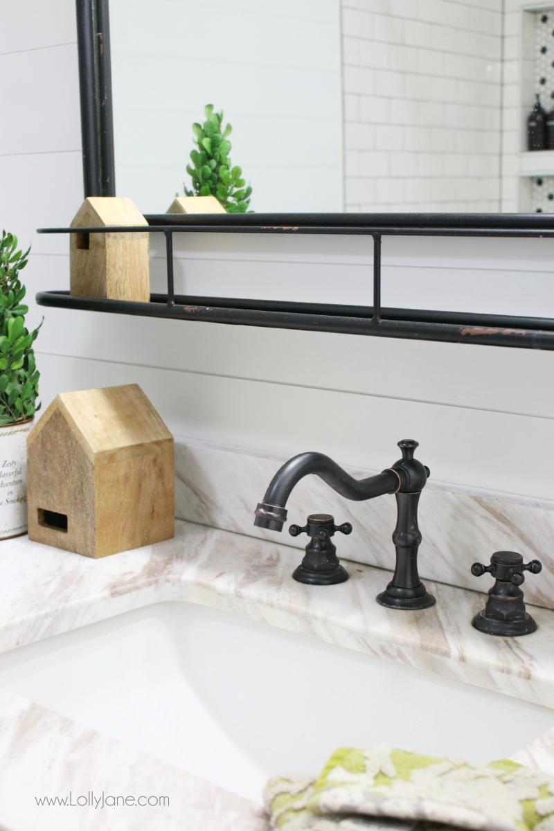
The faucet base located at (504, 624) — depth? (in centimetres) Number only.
96.5
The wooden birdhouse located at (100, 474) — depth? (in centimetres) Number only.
110.1
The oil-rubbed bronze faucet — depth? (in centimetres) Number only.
97.1
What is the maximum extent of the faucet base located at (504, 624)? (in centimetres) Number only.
4.9
